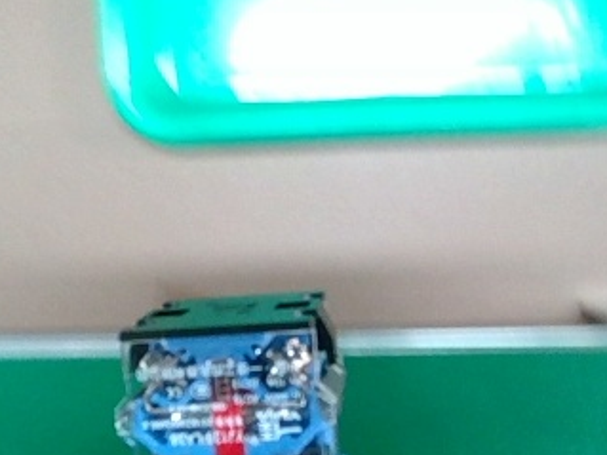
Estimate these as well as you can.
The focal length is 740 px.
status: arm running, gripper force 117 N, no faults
### How far into the scene is pixel column 105, row 400, counting from the camera? Answer in millimetres.
295 mm

### depth of the point at column 370, row 75
Answer in millimetres.
346 mm

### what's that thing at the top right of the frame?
It's a shiny bright green plastic item with a rounded corner, possibly a tray.

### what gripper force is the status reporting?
The status reports a gripper force of 117 N.

### How much distance lies between the point at column 370, row 75 and the point at column 229, row 435, point to point? Answer in millimetres.
253 mm

### Who is nearer to the camera, the point at column 229, row 435 or pixel column 596, row 282?
the point at column 229, row 435

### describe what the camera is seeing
A blurry close view of a blue, green and black electrical-looking part with screw terminals, near a bright green glossy plastic item on a beige surface.

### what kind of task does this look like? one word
Assembly

